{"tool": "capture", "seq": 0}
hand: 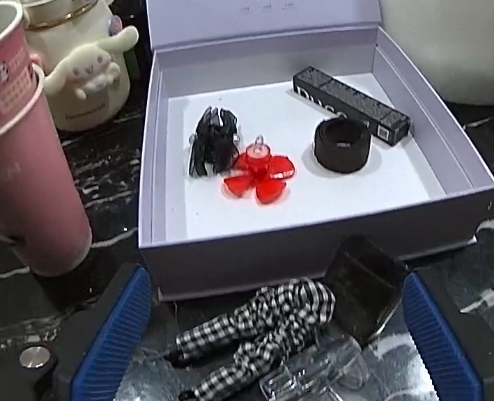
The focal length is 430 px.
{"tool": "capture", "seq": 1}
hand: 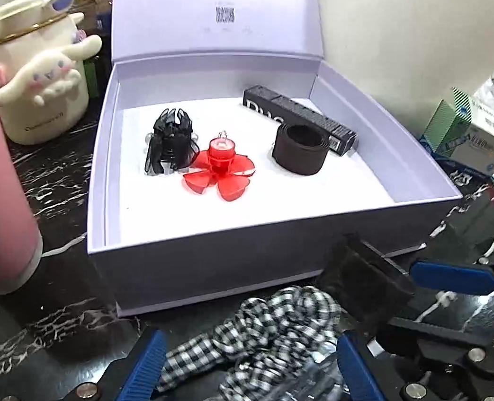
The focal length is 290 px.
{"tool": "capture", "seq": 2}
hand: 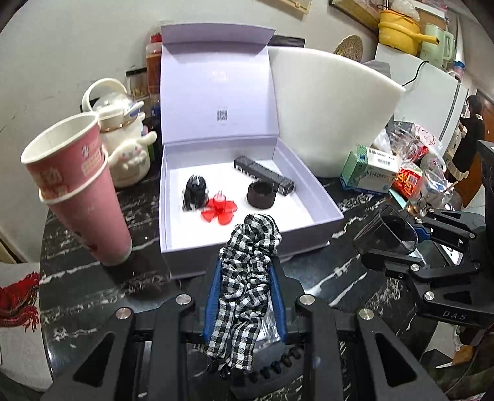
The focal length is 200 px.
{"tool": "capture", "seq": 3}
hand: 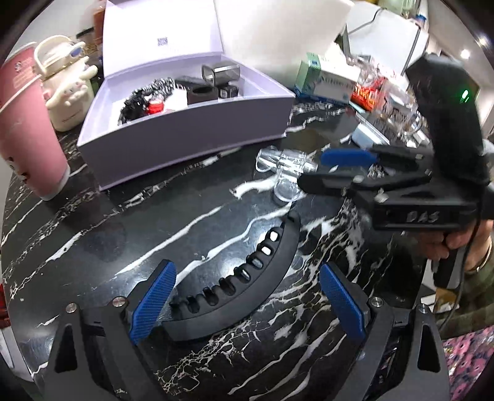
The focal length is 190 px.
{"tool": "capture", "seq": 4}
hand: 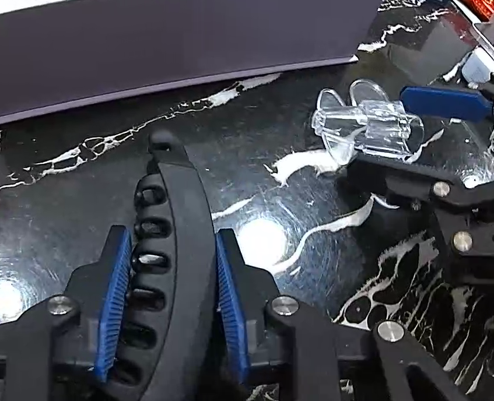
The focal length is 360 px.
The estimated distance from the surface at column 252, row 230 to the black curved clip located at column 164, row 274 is 4.7 centimetres.
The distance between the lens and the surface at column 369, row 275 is 14.9 centimetres.
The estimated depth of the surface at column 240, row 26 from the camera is 14.9 centimetres.
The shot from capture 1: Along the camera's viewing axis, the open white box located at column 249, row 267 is 14.0 centimetres out.
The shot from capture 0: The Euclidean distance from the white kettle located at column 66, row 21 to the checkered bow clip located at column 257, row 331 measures 27.6 centimetres.
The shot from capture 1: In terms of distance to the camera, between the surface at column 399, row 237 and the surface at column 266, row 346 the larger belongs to the surface at column 399, row 237.
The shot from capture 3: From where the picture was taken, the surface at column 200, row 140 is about 17.2 centimetres away.
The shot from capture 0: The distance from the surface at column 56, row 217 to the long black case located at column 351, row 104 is 25.2 centimetres.
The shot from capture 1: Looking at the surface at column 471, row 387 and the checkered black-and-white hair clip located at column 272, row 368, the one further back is the checkered black-and-white hair clip located at column 272, row 368.
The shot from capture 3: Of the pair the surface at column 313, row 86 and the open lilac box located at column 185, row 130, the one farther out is the surface at column 313, row 86.
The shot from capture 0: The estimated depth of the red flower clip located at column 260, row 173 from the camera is 32.2 centimetres.
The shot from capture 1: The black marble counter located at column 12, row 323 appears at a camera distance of 12.0 centimetres.
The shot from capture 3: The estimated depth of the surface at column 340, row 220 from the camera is 16.5 centimetres.
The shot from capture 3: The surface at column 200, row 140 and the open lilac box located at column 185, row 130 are 2.1 centimetres apart.
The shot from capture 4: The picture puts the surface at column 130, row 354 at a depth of 9.4 centimetres.
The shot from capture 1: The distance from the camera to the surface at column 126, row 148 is 22.8 centimetres.
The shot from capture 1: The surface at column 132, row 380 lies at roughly 7.2 centimetres from the camera.
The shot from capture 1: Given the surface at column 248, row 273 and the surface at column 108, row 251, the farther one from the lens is the surface at column 248, row 273.
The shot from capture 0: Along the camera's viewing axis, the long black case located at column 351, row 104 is 35.4 centimetres out.
